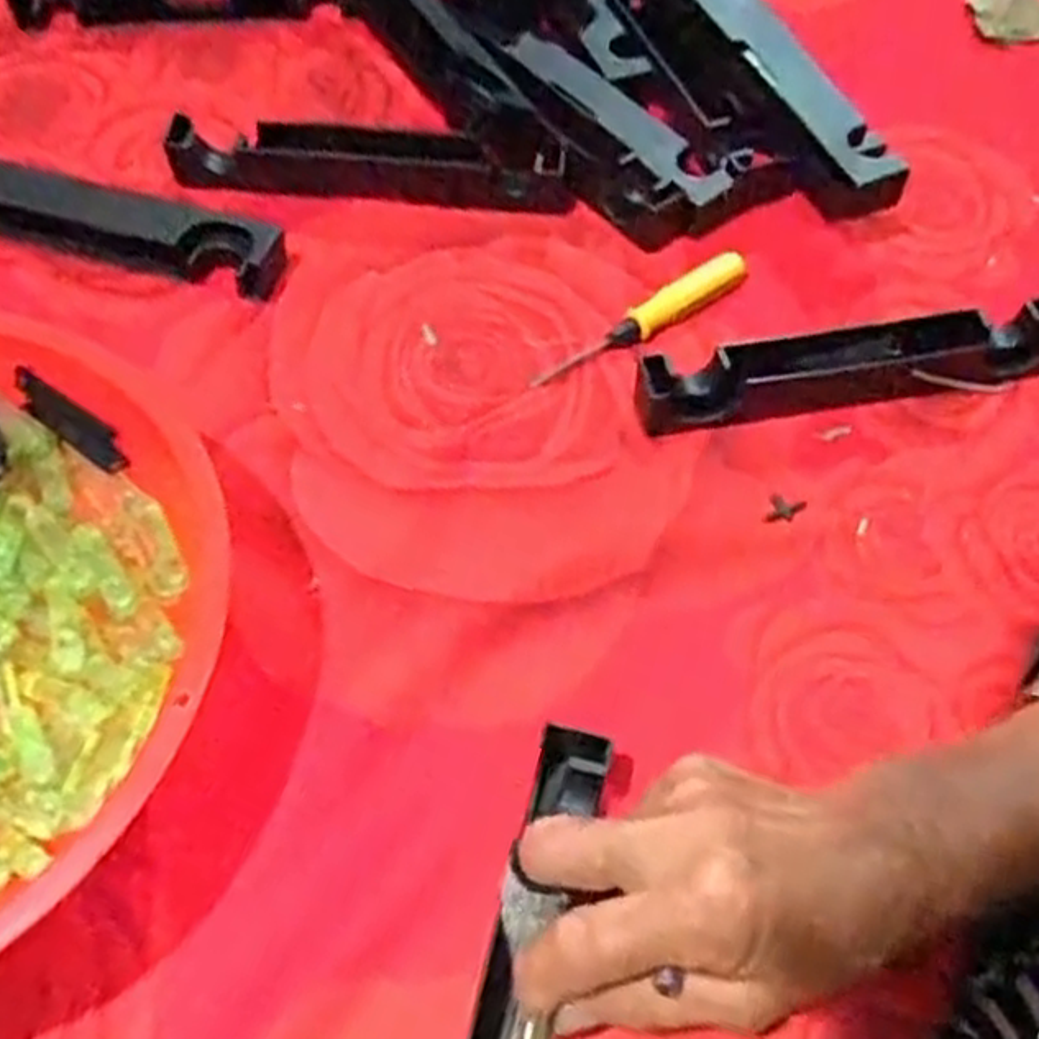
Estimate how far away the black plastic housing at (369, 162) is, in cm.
54.8
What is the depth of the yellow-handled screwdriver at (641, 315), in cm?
50.9
